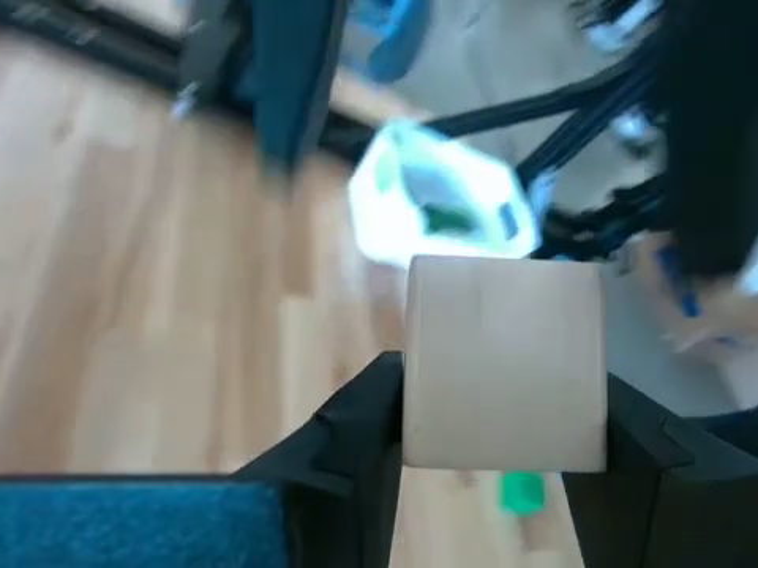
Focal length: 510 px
Is the plain light-wood block seen at (504, 341) more than 5 centimeters wide, edge to edge?
no
Depth of the plain light-wood block seen at (504, 341) from the viewer? Measure in cm. Number only.
8.7
